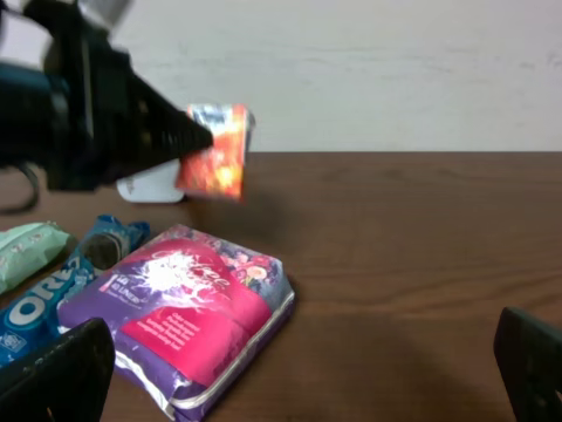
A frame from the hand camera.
Q: quick one: does the barcoded blue packet at x=20, y=328 have to move left or right to line up with the gripper?
A: Right
Q: If we want the gripper closer to the purple package at x=191, y=300, do we nudge it right or left?
A: Left
Q: Picture the gripper moving 280 mm forward the way it points: would its fingertips end up past the barcoded blue packet at x=20, y=328?
A: Yep
